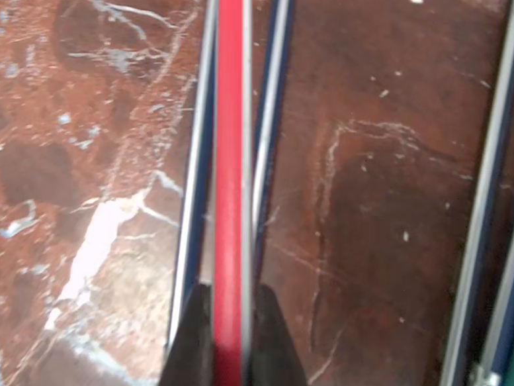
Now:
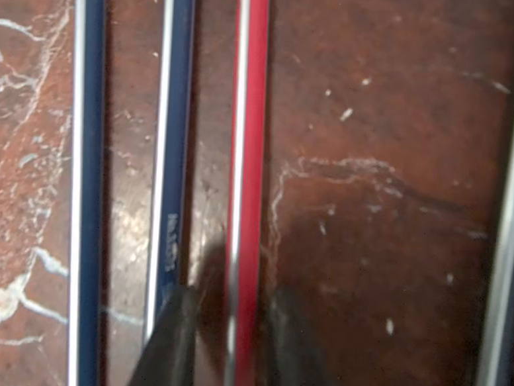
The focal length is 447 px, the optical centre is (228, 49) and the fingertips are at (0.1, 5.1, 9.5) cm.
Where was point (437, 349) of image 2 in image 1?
[437, 252]
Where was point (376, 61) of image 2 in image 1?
[405, 60]
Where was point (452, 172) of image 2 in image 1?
[452, 135]
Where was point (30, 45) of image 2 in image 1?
[166, 30]
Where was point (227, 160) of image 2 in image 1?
[301, 117]
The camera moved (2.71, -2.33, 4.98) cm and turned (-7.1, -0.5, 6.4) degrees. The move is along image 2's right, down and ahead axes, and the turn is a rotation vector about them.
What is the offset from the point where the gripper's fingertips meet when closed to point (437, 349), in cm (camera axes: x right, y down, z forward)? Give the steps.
Match in image 1: (437, 252)
Lens distortion: small
Corrected for the turn = (437, 252) rotated by (7.1, 0.5, -6.4) degrees = (450, 166)
Disparity in y = 166 − 349 = -183 px
Pixels from centre = 166 − 49 = 117 px
Depth = (focal length × move down − pixels from centre × move ahead) ÷ disparity = (447 × (-2.33) − 117 × 4.98) ÷ (-183) = (-1041.51 − 582.66) ÷ (-183) = -1624.17 ÷ (-183) = 8.9 cm
Right of the camera ≈ 4.2 cm
Down from the camera ≈ 5.5 cm
Offset = (right, down, depth) − fingertips = (4.2, 5.5, 8.9) − (0.1, 5.1, 9.5) = (4.1, 0.4, -0.6) cm
Would closing now pinch that exact spot? maybe
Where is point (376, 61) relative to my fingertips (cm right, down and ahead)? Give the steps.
Match in image 1: (405, 60)
Lens distortion: small
Corrected for the turn = (405, 60) rotated by (7.1, 0.5, -6.4) degrees = (408, -16)
Disparity in y = -16 − 61 = -77 px
Pixels from centre = -16 − 49 = -65 px
Depth = (focal length × move down − pixels from centre × move ahead) ÷ disparity = (447 × (-2.33) − (-65) × 4.98) ÷ (-77) = (-1041.51 − (-323.7)) ÷ (-77) = -717.81 ÷ (-77) = 9.3 cm
Right of the camera = (x − centre x) × depth ÷ focal length = (376 − 228) × 9.3 ÷ 447 = 3.1 cm
Down from the camera = (y − centre y) × depth ÷ focal length = (61 − 49) × 9.3 ÷ 447 = 0.2 cm
Offset = (right, down, depth) − fingertips = (3.1, 0.2, 9.3) − (0.1, 5.1, 9.5) = (3.0, -4.9, -0.2) cm
Would closing now pinch that exact spot? no
